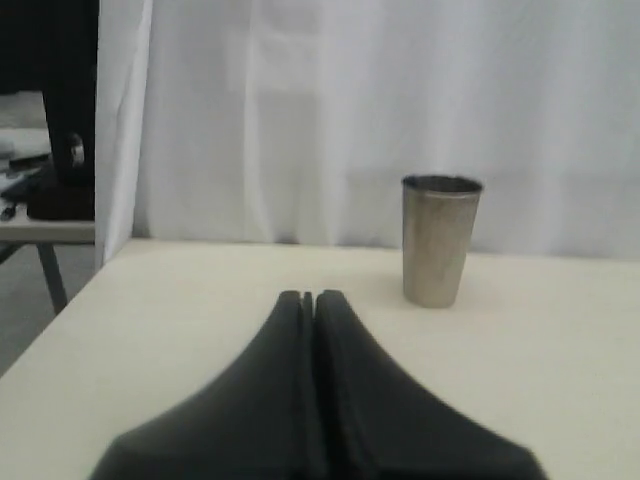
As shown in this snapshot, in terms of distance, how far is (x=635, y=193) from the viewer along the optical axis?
684 millimetres

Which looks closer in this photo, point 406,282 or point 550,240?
point 406,282

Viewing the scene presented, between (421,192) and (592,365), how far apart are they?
0.23 m

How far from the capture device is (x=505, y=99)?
63.5 cm

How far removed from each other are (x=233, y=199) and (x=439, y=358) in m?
0.35

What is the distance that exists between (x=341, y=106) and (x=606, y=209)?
0.40 meters

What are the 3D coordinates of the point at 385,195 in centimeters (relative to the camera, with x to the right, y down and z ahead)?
(9.5, -3.1, 68.6)

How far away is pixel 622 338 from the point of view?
52.3cm

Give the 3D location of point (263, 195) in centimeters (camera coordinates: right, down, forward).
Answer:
(-7.5, -3.1, 68.2)

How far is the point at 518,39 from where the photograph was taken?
1.988 feet

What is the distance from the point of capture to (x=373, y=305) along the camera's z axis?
56.6 centimetres

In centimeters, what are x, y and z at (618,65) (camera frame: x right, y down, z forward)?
(37.3, -18.9, 61.7)

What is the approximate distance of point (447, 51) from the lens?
24.02 inches

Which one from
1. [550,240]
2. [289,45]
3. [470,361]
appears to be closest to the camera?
[470,361]

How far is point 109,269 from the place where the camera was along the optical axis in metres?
0.63

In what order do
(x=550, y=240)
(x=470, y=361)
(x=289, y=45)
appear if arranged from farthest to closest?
(x=550, y=240) → (x=289, y=45) → (x=470, y=361)

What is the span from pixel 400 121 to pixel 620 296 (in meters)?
0.35

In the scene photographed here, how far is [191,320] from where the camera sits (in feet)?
1.72

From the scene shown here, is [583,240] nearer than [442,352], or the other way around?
[442,352]

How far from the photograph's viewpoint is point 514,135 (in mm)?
654

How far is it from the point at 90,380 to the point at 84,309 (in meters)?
0.13

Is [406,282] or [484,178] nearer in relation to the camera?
[406,282]

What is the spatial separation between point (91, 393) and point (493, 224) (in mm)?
542
